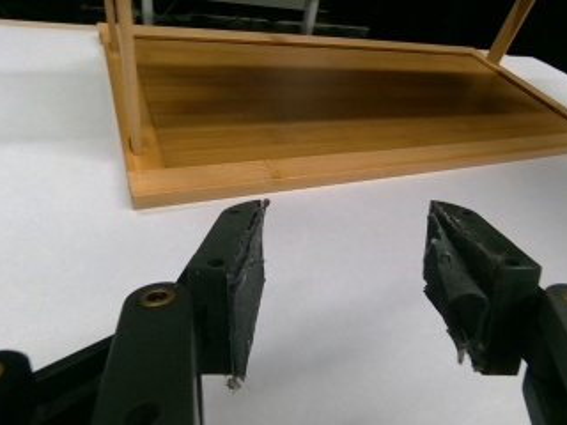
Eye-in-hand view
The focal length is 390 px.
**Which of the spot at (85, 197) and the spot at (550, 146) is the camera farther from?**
the spot at (550, 146)

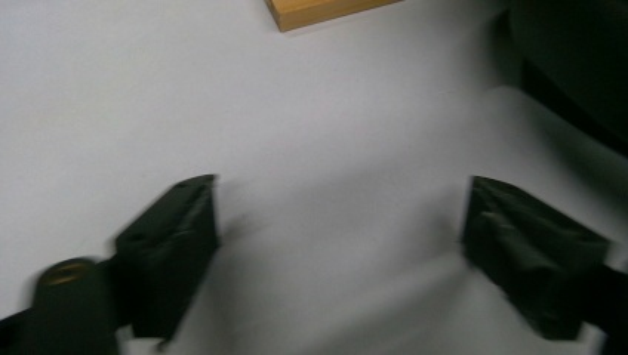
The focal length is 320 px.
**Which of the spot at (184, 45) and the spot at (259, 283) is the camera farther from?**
the spot at (184, 45)

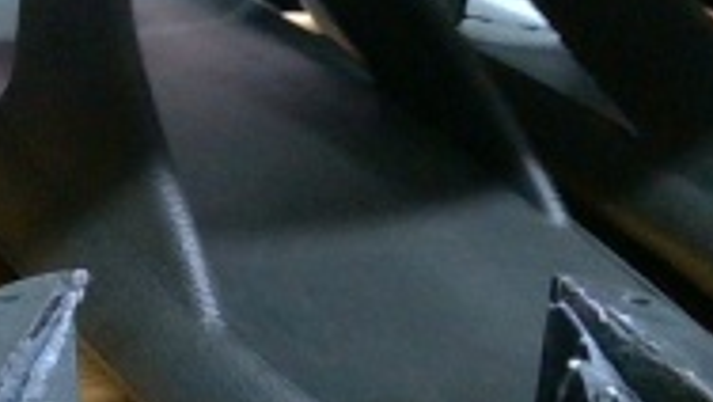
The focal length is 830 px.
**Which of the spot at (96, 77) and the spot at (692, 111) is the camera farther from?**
the spot at (692, 111)

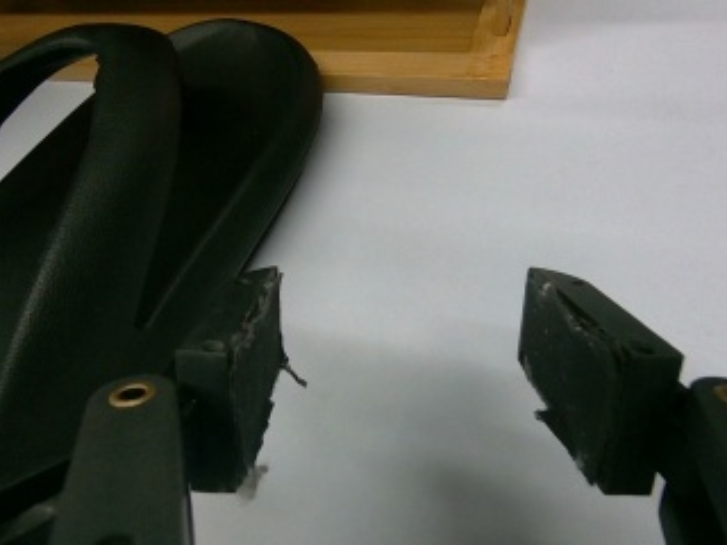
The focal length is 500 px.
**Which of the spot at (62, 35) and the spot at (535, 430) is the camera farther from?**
the spot at (62, 35)

